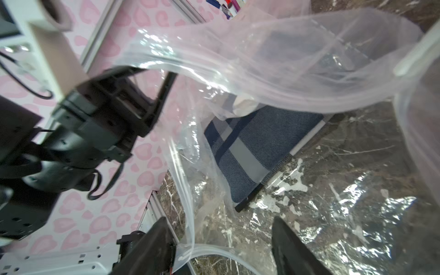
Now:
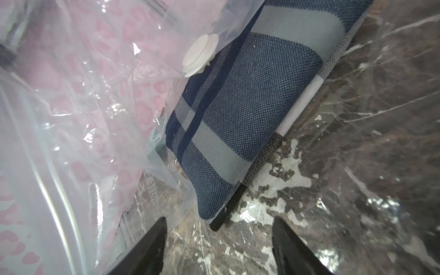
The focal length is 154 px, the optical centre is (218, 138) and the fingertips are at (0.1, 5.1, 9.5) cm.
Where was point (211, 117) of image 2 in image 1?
[245, 136]
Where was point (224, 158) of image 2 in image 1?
[252, 166]
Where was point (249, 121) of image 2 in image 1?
[272, 145]
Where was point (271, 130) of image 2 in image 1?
[286, 153]
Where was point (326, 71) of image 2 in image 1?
[327, 118]
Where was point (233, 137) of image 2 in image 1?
[260, 154]
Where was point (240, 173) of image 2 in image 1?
[262, 177]
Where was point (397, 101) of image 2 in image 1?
[366, 148]
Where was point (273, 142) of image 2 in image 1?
[285, 158]
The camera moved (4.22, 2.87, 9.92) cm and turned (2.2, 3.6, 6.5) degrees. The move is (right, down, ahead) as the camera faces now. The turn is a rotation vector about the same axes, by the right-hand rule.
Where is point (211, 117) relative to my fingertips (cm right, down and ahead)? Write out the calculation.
Match in image 1: (245, 136)
Lens distortion: small
With the camera's turn undone = (245, 136) rotated by (-2.2, -3.6, -6.5) degrees = (235, 139)
Shift in x = 235 − 211 = 24 px
Pixels from centre = 235 − 218 = 17 px
Depth = (focal length × move right − pixels from centre × move ahead) ÷ shift = (154 × 4.22 − 17 × 9.92) ÷ 24 = (649.88 − 168.64) ÷ 24 = 481.24 ÷ 24 = 20.1 cm
Right of the camera ≈ -0.9 cm
Down from the camera ≈ -2.5 cm
Offset = (right, down, depth) − fingertips = (-0.9, -2.5, 20.1) − (0.1, 5.1, 9.5) = (-1.0, -7.6, 10.6) cm
Between the fingers? no
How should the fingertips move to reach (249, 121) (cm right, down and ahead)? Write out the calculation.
Match in image 1: (272, 145)
Lens distortion: small
With the camera's turn undone = (272, 145) rotated by (-2.2, -3.6, -6.5) degrees = (262, 145)
Shift in y = 145 − 121 = 24 px
Pixels from centre = 145 − 138 = 7 px
Depth = (focal length × move down − pixels from centre × move ahead) ÷ shift = (154 × 2.87 − 7 × 9.92) ÷ 24 = (441.98 − 69.44) ÷ 24 = 372.54 ÷ 24 = 15.5 cm
Right of the camera = (x − centre x) × depth ÷ focal length = (249 − 218) × 15.5 ÷ 154 = 3.1 cm
Down from the camera = (y − centre y) × depth ÷ focal length = (121 − 138) × 15.5 ÷ 154 = -1.7 cm
Offset = (right, down, depth) − fingertips = (3.1, -1.7, 15.5) − (0.1, 5.1, 9.5) = (3.0, -6.8, 6.0) cm
Between the fingers? no
